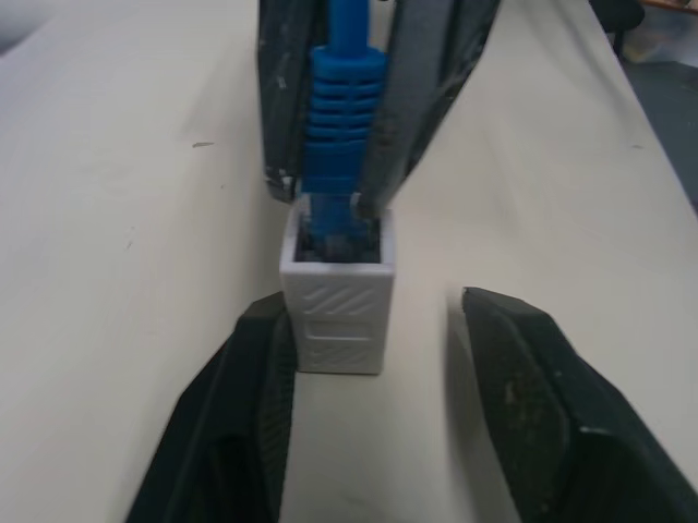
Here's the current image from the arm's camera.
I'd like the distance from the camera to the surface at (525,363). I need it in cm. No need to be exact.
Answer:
7 centimeters
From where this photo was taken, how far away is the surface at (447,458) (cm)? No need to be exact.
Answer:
9 centimeters
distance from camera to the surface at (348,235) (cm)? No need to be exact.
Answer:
8 centimeters
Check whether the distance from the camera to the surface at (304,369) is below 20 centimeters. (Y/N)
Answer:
Y
